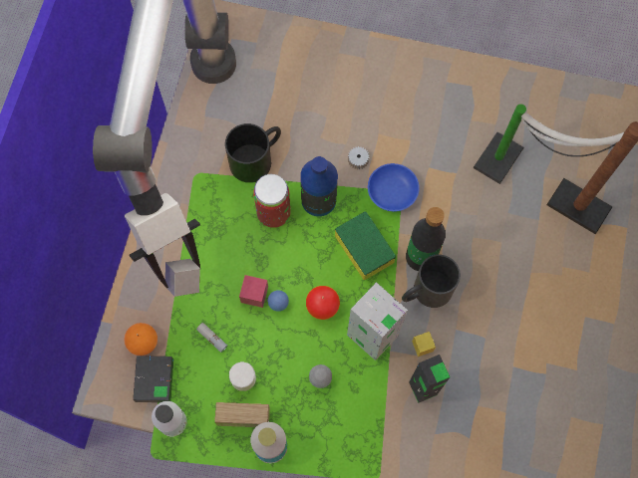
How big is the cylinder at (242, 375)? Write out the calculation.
True span ≈ 5.0 cm
Edges: (242, 362), (242, 390)
Apparent span = 390 - 362 = 28 px
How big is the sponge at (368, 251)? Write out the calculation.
True span ≈ 11.3 cm
Edges: (349, 221), (381, 270)
Apparent span = sqrt((381 - 349)^2 + (270 - 221)^2) = 59 px
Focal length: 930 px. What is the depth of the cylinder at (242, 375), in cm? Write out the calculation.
Distance = focal length * true span / apparent span = 930 * 5.0 / 28 = 166.1 cm
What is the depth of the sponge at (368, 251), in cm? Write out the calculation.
Distance = focal length * true span / apparent span = 930 * 11.3 / 59 = 178.1 cm
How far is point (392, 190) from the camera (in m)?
1.853
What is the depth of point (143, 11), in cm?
139.4
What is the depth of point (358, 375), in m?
1.735
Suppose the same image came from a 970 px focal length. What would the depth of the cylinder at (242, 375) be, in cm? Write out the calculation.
Distance = focal length * true span / apparent span = 970 * 5.0 / 28 = 173.2 cm
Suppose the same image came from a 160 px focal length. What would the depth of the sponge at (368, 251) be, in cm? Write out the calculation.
Distance = focal length * true span / apparent span = 160 * 11.3 / 59 = 30.6 cm
